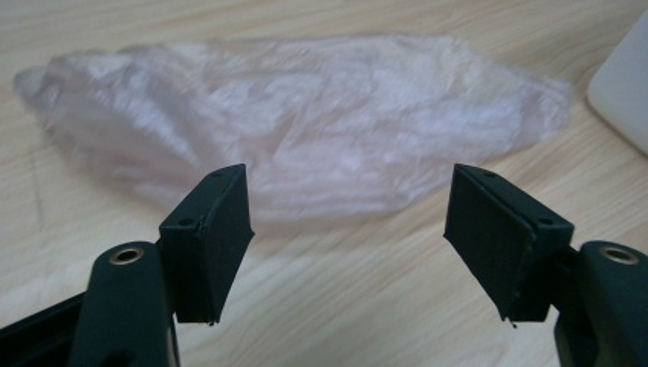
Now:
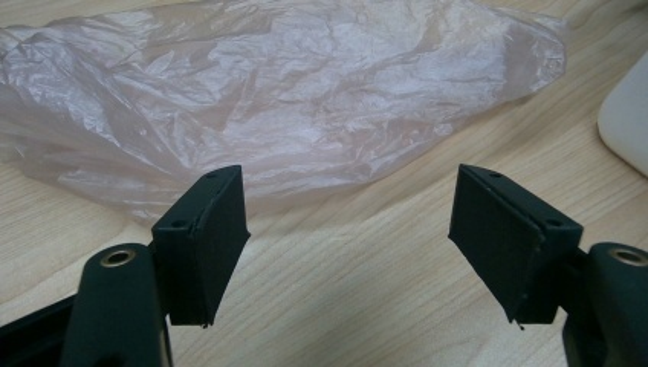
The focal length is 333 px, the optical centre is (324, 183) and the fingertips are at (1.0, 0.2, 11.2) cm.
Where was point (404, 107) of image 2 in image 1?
[433, 145]
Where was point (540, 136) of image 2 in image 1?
[544, 177]
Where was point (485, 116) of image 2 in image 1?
[500, 157]
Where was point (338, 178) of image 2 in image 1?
[376, 203]
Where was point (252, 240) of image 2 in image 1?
[301, 254]
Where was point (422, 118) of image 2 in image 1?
[449, 156]
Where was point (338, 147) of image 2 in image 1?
[376, 176]
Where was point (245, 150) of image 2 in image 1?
[294, 174]
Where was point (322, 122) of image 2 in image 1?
[361, 154]
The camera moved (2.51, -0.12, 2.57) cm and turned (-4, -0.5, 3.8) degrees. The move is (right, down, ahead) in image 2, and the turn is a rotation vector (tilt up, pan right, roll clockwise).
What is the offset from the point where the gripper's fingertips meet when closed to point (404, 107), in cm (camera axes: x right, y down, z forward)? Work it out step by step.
In image 1: (433, 145)
Lens distortion: small
Without the rotation = (433, 145) rotated by (4, 0.5, -3.8) degrees = (434, 114)
Disparity in x = 434 - 404 = 30 px
Pixels from centre = 434 - 324 = 110 px
Depth = (focal length * move right - pixels from centre * move ahead) / disparity = (333 * 2.51 - 110 * 2.57) / 30 = (835.83 - 282.7) / 30 = 553.13 / 30 = 18.4 cm
Right of the camera = (x - centre x) * depth / focal length = (404 - 324) * 18.4 / 333 = 4.4 cm
Down from the camera = (y - centre y) * depth / focal length = (107 - 183) * 18.4 / 333 = -4.2 cm
Offset = (right, down, depth) - fingertips = (4.4, -4.2, 18.4) - (1.0, 0.2, 11.2) = (3.4, -4.4, 7.2) cm
Between the fingers? no
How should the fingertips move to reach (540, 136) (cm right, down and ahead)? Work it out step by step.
In image 1: (544, 177)
Lens distortion: small
Without the rotation = (544, 177) rotated by (4, 0.5, -3.8) degrees = (548, 139)
Disparity in x = 548 - 540 = 8 px, too small to triangulate
Depth by eye ~ 17.9 cm
Right of the camera = (x - centre x) * depth / focal length = (540 - 324) * 17.9 / 333 = 11.6 cm
Down from the camera = (y - centre y) * depth / focal length = (136 - 183) * 17.9 / 333 = -2.5 cm
Offset = (right, down, depth) - fingertips = (11.6, -2.5, 17.9) - (1.0, 0.2, 11.2) = (10.6, -2.7, 6.7) cm
Between the fingers? no
